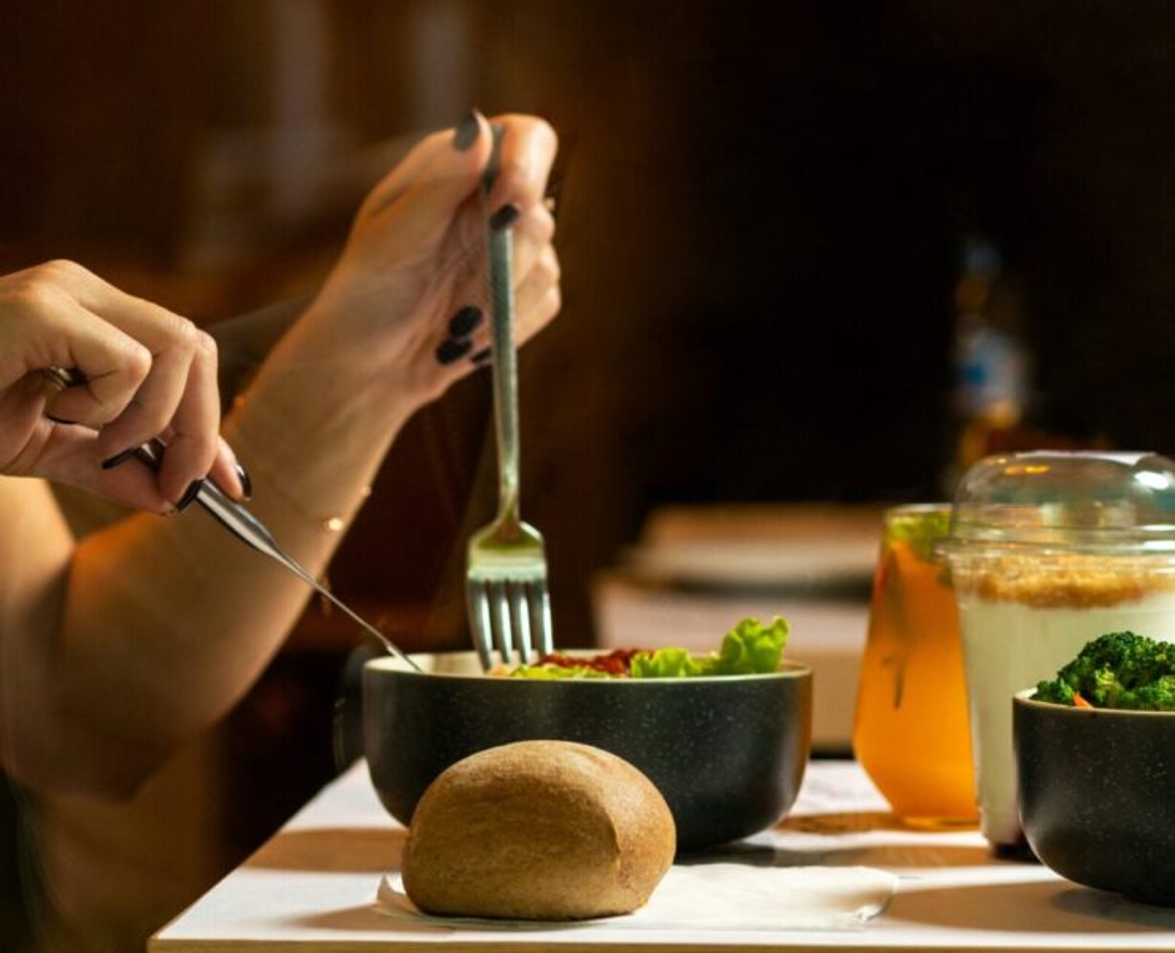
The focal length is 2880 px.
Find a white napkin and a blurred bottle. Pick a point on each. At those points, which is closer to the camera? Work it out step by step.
White napkin: pixel (715, 902), depth ≈ 91.8 cm
Blurred bottle: pixel (986, 356), depth ≈ 210.2 cm
Depths: 91.8 < 210.2
Closer: white napkin
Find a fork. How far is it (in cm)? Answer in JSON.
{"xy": [507, 537], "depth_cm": 114.0}
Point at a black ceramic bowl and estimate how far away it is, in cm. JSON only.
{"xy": [631, 720], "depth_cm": 99.4}
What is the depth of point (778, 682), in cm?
101.9
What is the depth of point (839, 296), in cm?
205.2
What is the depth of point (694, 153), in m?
1.991
